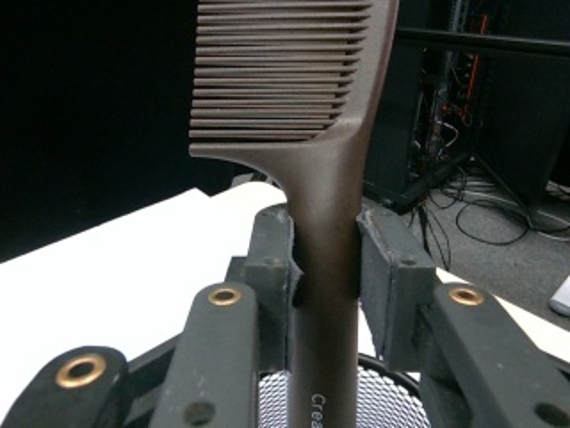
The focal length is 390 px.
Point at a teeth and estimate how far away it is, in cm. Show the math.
Position in the image: (276, 50)
Opposite edges: (196, 71), (353, 71)
Size in the image = 353 - 196 = 157 px
Actual size: about 3.9 cm
Depth = focal length * actual size / size in the image = 390 * 3.9 / 157 = 9.7 cm
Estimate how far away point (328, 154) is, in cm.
9.3
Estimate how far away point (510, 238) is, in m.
1.451
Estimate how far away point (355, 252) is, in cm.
9.8
